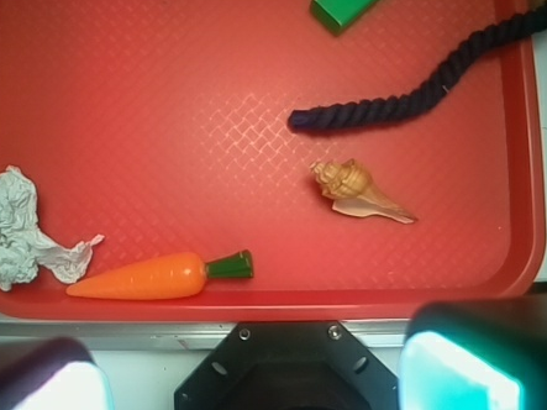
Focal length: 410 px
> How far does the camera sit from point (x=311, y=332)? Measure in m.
0.267 m or so.
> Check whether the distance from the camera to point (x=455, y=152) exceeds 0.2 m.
Yes
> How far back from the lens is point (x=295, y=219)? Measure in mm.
That's 286 mm.
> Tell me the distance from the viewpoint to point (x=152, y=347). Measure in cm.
About 27.4 cm.
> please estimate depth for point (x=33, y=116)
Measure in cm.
27.9 cm.
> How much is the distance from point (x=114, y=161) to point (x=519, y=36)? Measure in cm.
Just about 29.9 cm.
